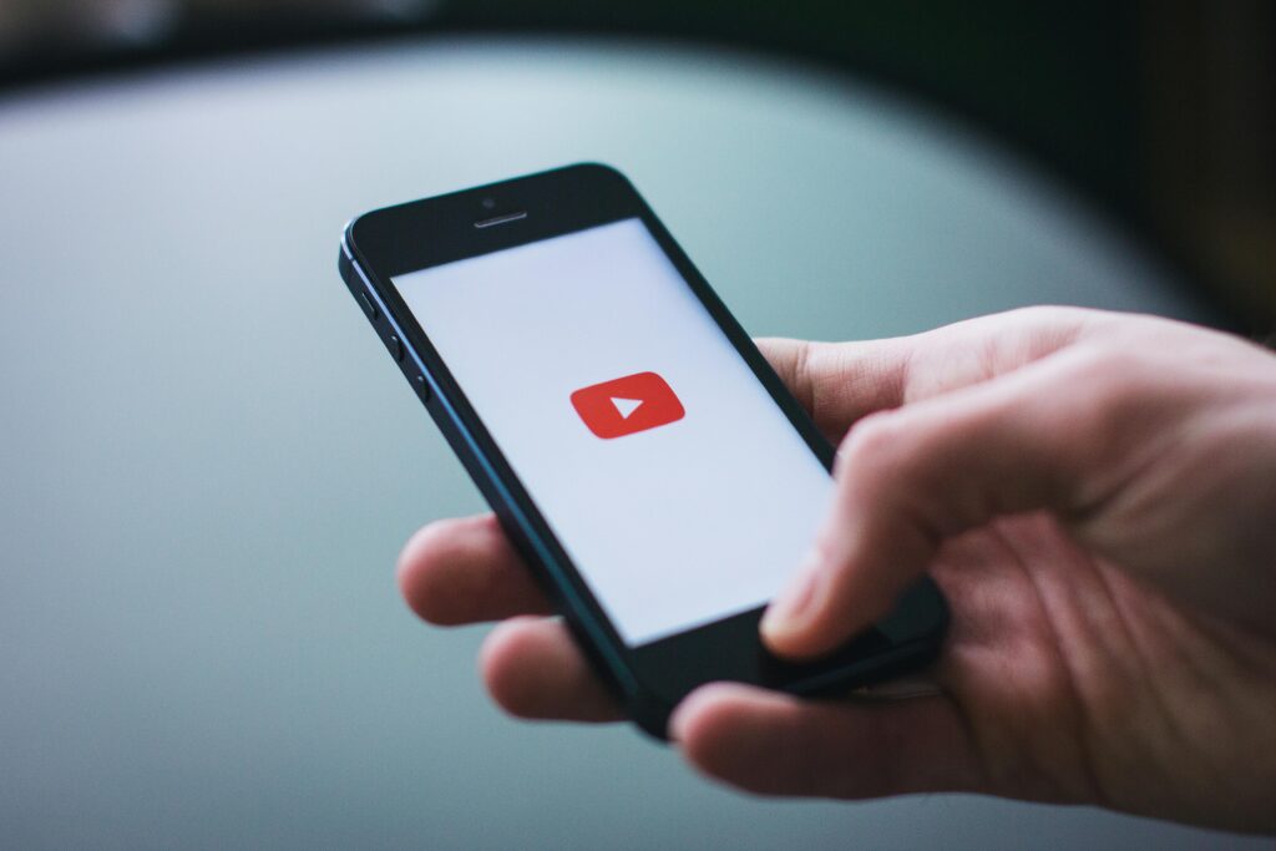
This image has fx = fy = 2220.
In real life, the black smartphone located at 619,430 is about 119mm long.
A gripper closing on the black smartphone located at 619,430 needs an opening of about 58mm.
The black smartphone located at 619,430 lies at roughly 419mm from the camera.
